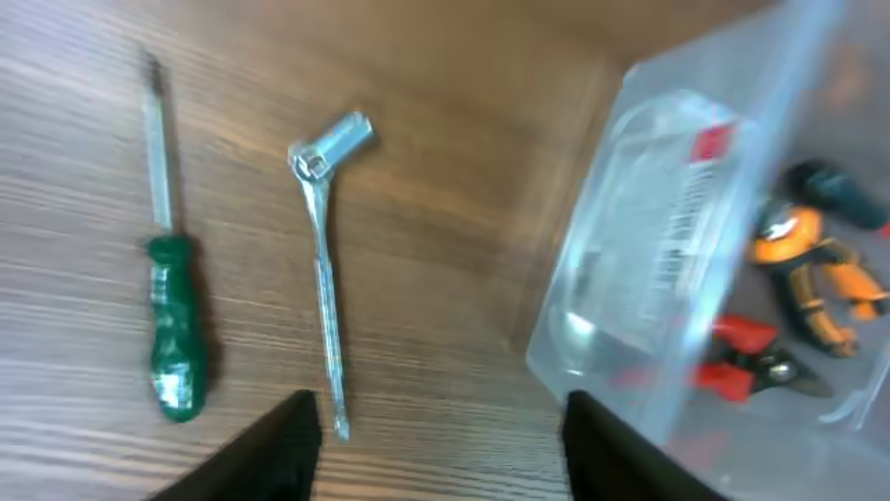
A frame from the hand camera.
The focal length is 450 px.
- How far should I advance the hand so its fingertips are level with the screwdriver near 181,345? Report lengths in millimeters. A rough figure will do. Return JSON.
- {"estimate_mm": 64}
- In the left-right direction, how far is the screwdriver near 181,345 from the fingers? Report lengths in millimeters. A rough figure will do. Return JSON. Use signs: + is right.
- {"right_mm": -98}
- Where does the metal wrench near 316,157 lie vertically with respect to the gripper's line of approach, according to the wrist camera? Report lengths in millimeters. A rough figure will do. Return JSON. Use signs: + is down.
- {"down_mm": -28}
- The distance from the gripper fingertips to the pliers near 793,249 is what? Report lengths in millimeters. A rough figure will do. Return JSON.
- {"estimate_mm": 252}
- Left of the end effector or right of it, where's the metal wrench near 316,157? Return JSON.
- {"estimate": "left"}
- Would the hand remain short of the metal wrench near 316,157 following a 200 mm forward move along its axis? Return JSON.
- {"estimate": false}
